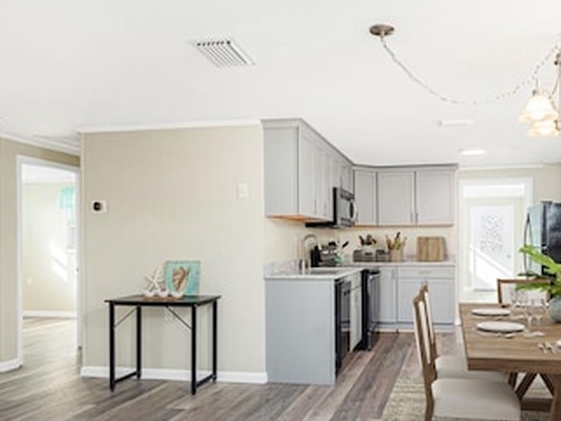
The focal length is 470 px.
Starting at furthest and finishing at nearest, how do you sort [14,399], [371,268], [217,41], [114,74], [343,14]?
1. [371,268]
2. [14,399]
3. [114,74]
4. [217,41]
5. [343,14]

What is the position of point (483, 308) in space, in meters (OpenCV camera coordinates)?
(1.39, 0.67, 2.99)

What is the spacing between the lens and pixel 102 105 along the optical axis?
4.07 m

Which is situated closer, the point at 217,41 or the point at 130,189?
the point at 217,41

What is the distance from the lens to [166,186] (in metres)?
4.58

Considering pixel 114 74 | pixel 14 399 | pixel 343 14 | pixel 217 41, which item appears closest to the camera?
pixel 343 14

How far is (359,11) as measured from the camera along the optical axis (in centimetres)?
219

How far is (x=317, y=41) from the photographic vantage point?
2554 millimetres

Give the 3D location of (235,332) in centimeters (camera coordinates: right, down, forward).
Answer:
(-36, 109, 430)

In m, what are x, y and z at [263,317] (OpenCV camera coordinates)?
(-0.11, 0.95, 4.23)

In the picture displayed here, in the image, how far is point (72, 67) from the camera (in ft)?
10.6

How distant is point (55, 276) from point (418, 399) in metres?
6.93

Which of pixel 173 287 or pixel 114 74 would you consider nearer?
pixel 114 74

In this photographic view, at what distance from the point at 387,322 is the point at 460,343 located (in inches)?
53.2

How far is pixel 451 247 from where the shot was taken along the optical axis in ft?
21.0

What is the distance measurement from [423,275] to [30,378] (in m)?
4.41

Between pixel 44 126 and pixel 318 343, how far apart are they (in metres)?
3.17

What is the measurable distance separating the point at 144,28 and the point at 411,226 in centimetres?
485

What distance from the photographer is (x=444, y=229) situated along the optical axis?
6508mm

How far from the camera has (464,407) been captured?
2173 millimetres

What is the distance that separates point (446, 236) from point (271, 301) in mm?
3362

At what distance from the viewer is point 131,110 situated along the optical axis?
165 inches

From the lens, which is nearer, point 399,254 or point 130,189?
point 130,189
